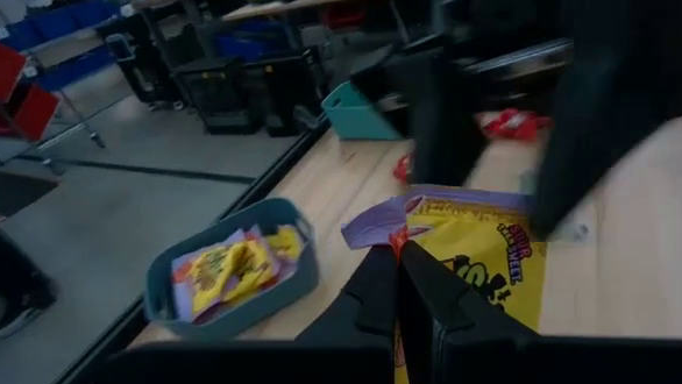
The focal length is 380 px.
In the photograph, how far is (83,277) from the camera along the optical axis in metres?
1.948

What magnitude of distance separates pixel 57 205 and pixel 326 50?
251.0 cm

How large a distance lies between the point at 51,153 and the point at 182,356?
14.744 feet

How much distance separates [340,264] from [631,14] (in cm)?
31.6

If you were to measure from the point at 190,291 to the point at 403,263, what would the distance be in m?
0.301

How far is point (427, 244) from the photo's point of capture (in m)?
0.106

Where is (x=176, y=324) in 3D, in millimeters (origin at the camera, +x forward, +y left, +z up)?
(308, 133, -107)

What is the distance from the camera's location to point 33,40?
3739 millimetres

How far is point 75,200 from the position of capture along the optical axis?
8.951ft

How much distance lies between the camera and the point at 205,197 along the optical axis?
7.482 ft

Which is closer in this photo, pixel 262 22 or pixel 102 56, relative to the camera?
pixel 262 22

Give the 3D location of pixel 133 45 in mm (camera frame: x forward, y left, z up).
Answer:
(3510, 1911, 1345)

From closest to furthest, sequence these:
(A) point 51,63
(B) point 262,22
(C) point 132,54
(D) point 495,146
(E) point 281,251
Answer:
1. (E) point 281,251
2. (D) point 495,146
3. (B) point 262,22
4. (C) point 132,54
5. (A) point 51,63

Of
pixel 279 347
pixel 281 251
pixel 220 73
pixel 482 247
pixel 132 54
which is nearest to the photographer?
pixel 279 347

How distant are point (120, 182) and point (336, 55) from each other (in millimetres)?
2115

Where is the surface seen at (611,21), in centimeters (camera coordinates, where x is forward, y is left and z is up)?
(10.7, -7.9, 5.0)

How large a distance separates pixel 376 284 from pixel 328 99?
53.6 centimetres

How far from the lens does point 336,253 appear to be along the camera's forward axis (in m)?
0.396

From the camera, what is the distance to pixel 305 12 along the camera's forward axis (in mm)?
3345

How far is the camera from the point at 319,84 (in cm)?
244.1

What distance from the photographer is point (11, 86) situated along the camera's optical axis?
9.449ft

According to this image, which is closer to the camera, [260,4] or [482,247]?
[482,247]

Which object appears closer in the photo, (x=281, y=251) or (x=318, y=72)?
(x=281, y=251)
